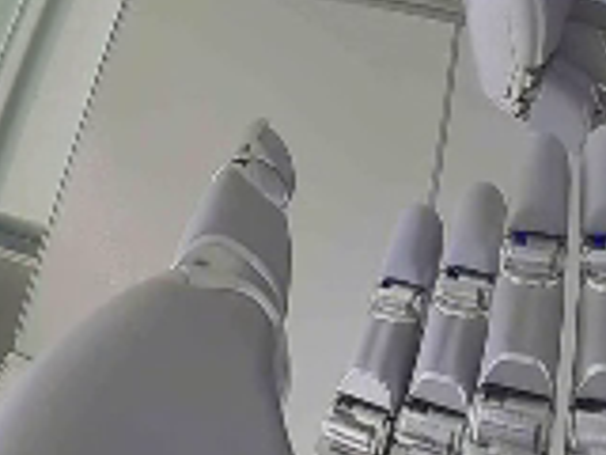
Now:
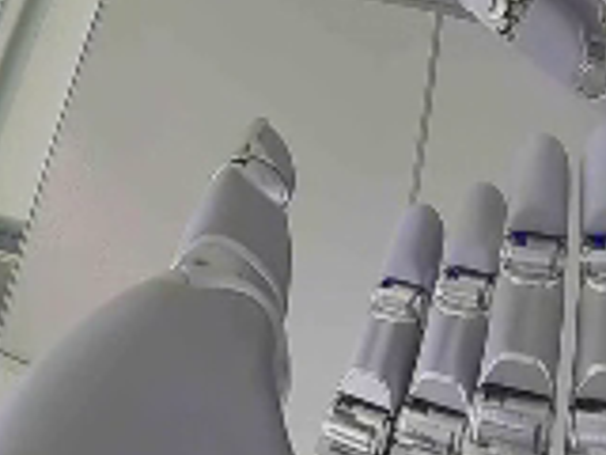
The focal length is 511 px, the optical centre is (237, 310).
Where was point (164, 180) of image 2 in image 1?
[182, 187]
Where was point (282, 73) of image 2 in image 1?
[299, 83]
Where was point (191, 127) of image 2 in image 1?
[209, 134]
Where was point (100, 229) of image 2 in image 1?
[118, 234]
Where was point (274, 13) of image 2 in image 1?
[292, 22]
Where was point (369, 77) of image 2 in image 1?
[385, 88]
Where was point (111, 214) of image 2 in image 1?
[129, 220]
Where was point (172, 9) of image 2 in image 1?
[190, 17]
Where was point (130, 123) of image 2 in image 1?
[149, 130]
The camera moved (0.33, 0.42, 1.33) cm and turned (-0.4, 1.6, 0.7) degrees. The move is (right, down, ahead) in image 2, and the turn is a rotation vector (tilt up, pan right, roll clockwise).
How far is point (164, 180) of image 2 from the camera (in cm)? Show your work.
Same point in image 1: (182, 187)
Lens distortion: too large to triangulate
Depth by eye ≈ 115.8 cm
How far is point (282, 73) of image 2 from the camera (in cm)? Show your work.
Same point in image 1: (299, 83)
Lens distortion: too large to triangulate
Depth by eye ≈ 111.4 cm
